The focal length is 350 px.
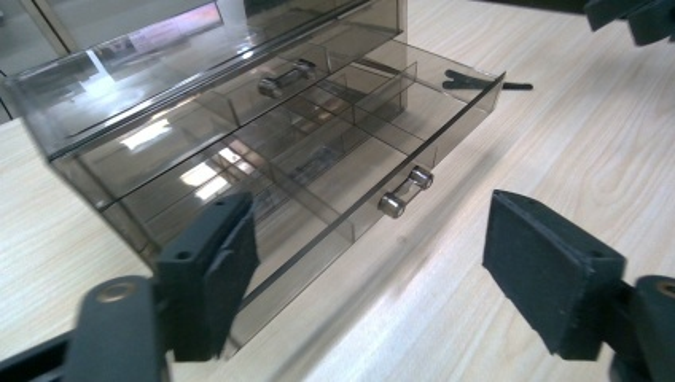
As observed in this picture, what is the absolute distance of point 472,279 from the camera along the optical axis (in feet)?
0.630

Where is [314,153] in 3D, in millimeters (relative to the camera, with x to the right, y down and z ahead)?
(-17, -27, 246)

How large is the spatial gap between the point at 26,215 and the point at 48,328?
0.121 m

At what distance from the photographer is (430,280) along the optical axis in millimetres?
194

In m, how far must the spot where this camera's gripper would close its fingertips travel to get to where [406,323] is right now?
0.094

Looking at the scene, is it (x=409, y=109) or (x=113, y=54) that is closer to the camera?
(x=113, y=54)

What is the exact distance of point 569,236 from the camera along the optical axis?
0.073 metres

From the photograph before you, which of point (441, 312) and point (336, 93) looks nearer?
point (441, 312)

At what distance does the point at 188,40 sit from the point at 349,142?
0.129 metres

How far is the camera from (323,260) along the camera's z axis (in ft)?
0.536

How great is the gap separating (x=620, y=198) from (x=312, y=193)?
0.200 meters

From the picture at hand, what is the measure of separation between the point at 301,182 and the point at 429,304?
0.120 metres

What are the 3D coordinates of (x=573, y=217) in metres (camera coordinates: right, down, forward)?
(0.145, 0.016, 0.211)

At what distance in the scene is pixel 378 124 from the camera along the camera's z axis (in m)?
0.289

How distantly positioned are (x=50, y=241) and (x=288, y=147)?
191 millimetres

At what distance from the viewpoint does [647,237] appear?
19.5cm

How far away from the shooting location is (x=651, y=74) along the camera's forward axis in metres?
0.306

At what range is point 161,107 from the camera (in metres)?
0.159

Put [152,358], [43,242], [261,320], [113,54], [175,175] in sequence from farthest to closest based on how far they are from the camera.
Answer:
[43,242] → [113,54] → [175,175] → [261,320] → [152,358]

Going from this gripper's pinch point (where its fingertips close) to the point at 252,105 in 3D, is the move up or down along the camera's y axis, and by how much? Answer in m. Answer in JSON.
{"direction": "up", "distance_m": 0.055}

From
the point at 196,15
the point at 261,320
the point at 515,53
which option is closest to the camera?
the point at 261,320

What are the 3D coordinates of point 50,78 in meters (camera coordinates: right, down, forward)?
(-0.159, -0.062, 0.189)

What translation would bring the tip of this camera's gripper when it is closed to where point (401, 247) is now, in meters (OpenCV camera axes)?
(0.030, 0.027, 0.098)

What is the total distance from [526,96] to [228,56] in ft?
0.847

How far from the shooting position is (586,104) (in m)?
0.287

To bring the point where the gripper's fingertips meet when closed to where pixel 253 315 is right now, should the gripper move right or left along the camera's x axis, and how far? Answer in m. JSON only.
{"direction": "left", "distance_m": 0.044}

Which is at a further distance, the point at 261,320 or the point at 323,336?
the point at 323,336
